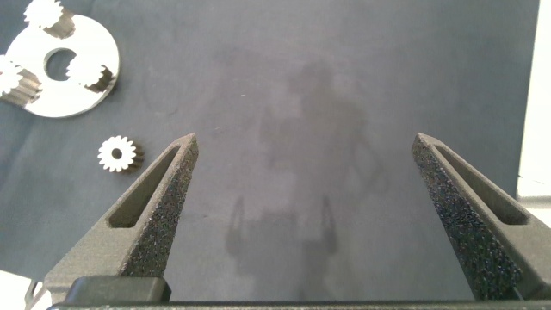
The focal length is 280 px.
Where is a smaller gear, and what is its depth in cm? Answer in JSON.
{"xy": [121, 154], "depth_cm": 33.5}
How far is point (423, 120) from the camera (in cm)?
36.9
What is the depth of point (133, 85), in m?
0.362
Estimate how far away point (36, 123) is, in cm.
35.0
